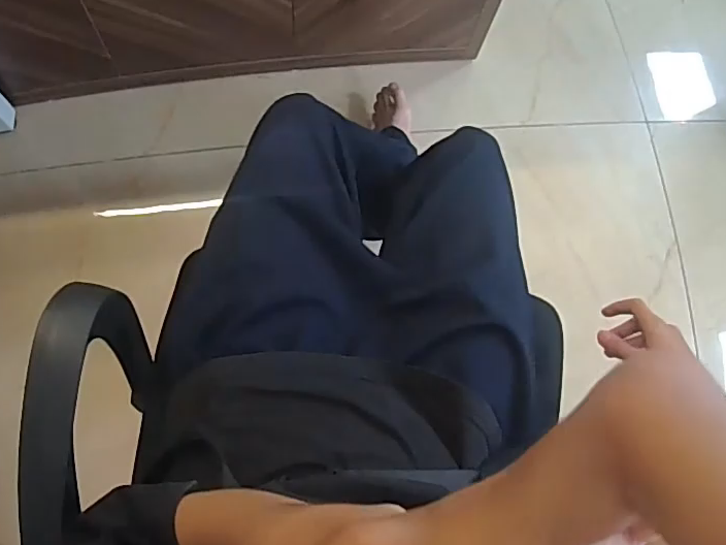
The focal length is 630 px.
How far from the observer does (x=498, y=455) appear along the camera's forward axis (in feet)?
1.830

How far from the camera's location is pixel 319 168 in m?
0.670

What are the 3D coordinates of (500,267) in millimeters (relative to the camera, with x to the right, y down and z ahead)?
(139, -5, 634)

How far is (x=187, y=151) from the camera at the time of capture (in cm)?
123.9

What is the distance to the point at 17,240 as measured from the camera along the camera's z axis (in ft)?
3.824

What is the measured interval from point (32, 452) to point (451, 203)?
48.2 centimetres

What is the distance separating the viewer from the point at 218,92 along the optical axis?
4.231 ft

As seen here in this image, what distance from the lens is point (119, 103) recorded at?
1.291 metres

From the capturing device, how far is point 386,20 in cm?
115.1

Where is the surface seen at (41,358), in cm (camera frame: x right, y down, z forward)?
(-26.9, 7.6, 48.2)

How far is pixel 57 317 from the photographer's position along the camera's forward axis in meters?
0.502

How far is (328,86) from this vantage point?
4.304ft

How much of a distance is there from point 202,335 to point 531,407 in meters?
0.332

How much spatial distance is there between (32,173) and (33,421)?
939mm

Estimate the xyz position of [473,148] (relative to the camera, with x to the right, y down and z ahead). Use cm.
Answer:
(13.0, -14.4, 72.7)
